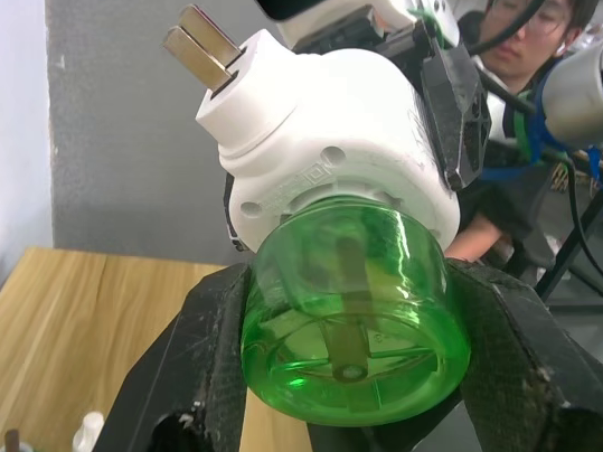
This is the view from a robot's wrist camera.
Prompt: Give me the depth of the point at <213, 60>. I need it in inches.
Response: 3.8 inches or so.

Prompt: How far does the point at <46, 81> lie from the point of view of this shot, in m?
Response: It's about 0.576 metres away.

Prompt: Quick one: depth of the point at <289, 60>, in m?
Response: It's about 0.098 metres away.

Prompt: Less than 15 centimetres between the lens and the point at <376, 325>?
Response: yes

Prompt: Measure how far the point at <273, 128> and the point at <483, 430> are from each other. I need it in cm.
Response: It's about 7.1 centimetres.

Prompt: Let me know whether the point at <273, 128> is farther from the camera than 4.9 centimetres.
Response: yes

